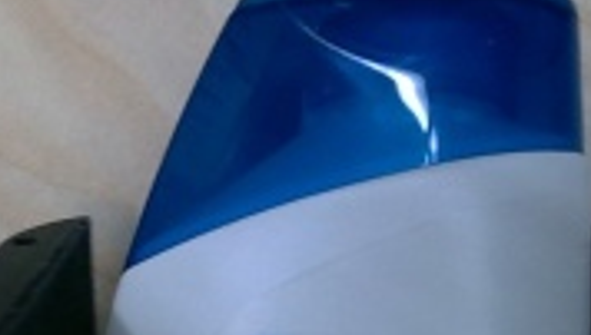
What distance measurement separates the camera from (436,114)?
0.071 metres

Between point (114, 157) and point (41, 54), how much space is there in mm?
20

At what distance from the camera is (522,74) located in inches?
2.90

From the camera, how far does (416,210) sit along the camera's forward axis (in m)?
0.069

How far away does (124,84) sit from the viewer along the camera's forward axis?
0.111m

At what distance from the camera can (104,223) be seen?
0.106 meters

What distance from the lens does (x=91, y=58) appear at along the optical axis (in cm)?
11.2

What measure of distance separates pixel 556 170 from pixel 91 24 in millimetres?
74

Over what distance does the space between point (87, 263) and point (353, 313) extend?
34mm

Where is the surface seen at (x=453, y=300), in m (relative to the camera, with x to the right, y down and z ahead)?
(0.015, 0.012, 0.068)

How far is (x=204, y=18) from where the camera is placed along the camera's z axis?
0.114 meters

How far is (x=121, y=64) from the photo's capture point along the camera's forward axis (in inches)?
4.39

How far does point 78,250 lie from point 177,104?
3.6 cm

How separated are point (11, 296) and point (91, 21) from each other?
0.187 ft

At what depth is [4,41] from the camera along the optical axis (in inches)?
4.39

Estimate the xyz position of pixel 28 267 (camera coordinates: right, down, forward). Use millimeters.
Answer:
(-28, 11, 74)

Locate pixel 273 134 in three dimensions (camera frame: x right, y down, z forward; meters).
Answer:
(-0.002, -0.003, 0.072)
